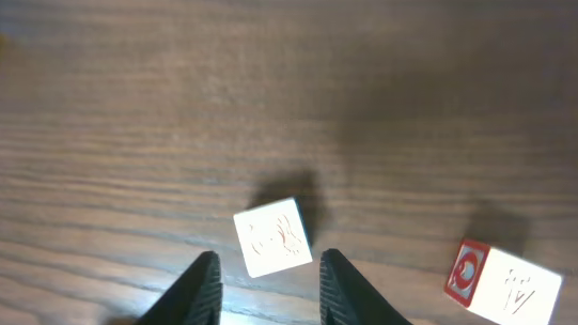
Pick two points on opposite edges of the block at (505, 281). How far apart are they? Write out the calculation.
True size ≈ 2.9 cm
Edges: (490, 318), (516, 256)
Size in pixels = sqrt((516 - 490)^2 + (318 - 256)^2) = 67 px
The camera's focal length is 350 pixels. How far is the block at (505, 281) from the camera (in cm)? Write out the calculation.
Depth = focal length * true size / size in pixels = 350 * 2.9 / 67 = 15.1 cm
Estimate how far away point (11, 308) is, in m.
0.21
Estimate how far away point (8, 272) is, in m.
0.21
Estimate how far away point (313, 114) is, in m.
0.20
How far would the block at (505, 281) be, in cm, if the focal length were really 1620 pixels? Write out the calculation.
Depth = focal length * true size / size in pixels = 1620 * 2.9 / 67 = 70.1 cm
